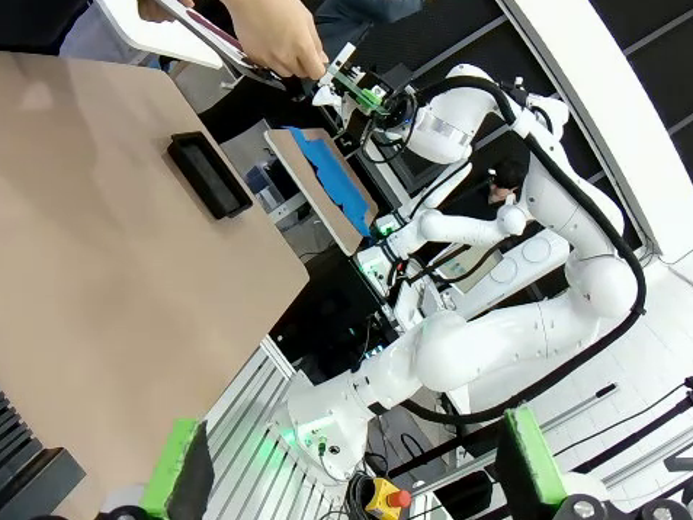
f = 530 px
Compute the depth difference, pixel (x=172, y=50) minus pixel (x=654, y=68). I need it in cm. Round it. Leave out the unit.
-280
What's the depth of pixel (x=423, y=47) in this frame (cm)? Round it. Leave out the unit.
449
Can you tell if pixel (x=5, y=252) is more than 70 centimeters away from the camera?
No
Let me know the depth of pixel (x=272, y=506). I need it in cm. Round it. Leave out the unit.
83
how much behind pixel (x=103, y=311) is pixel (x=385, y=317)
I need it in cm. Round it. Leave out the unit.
156
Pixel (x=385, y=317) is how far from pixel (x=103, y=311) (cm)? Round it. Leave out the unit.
163
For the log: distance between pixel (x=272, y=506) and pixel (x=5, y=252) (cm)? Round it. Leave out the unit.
60
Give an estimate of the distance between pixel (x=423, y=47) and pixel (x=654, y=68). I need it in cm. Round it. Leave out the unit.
219
